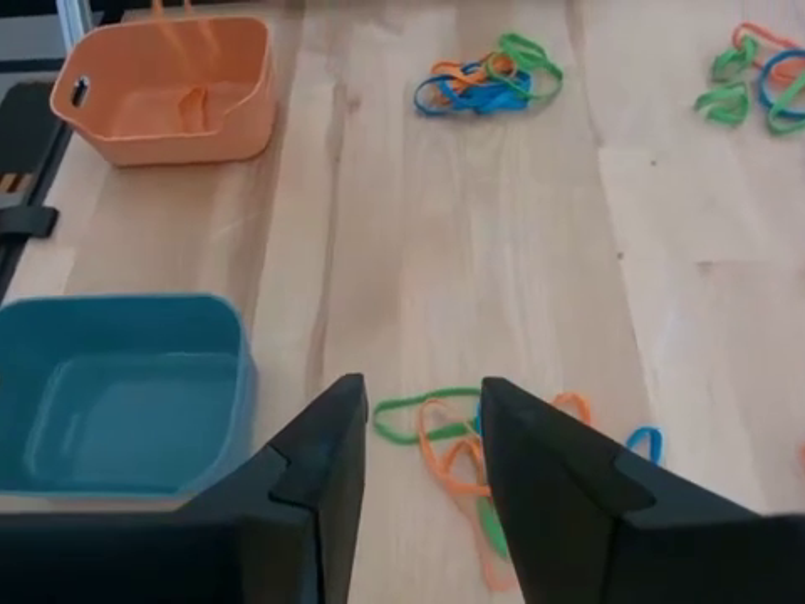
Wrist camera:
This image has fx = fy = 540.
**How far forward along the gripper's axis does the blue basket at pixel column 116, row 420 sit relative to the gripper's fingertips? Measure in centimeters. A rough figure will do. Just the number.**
18

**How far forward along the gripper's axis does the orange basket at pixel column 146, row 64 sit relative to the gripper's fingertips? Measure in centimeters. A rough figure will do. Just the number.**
39

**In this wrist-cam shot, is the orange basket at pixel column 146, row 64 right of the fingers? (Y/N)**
N

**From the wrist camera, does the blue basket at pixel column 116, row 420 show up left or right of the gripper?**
left

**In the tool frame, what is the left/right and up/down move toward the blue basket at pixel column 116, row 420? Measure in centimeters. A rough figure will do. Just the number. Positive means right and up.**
-17, -12

